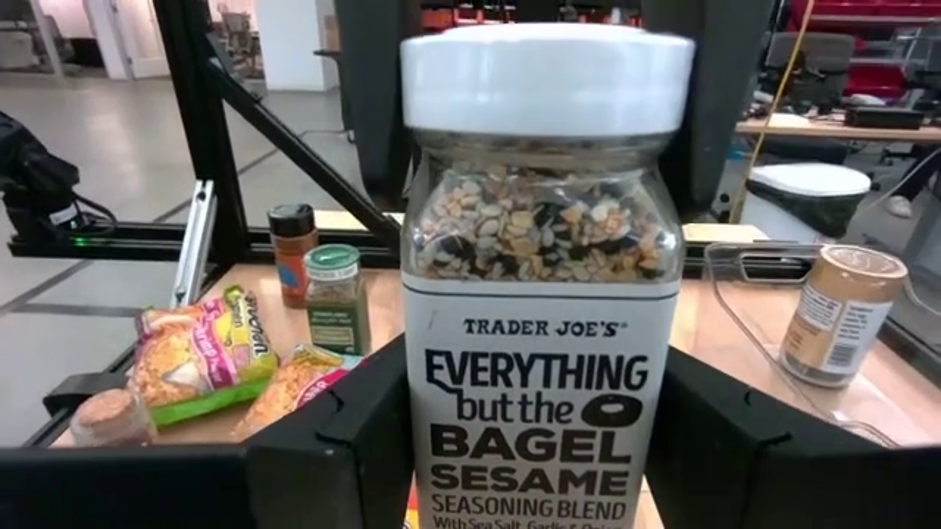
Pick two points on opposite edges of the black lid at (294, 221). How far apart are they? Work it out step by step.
Actual span ≈ 4.3 cm
Edge pixels: (269, 221), (313, 221)
Span in pixels = 313 - 269 = 44 px
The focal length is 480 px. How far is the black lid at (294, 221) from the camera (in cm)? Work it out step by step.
Depth = focal length · actual span / span in pixels = 480 · 4.3 / 44 = 46.9 cm
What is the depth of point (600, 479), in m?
0.081
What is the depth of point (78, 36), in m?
4.650
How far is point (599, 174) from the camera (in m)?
0.068
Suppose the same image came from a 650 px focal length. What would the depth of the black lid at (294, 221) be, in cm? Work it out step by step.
Depth = focal length · actual span / span in pixels = 650 · 4.3 / 44 = 63.5 cm
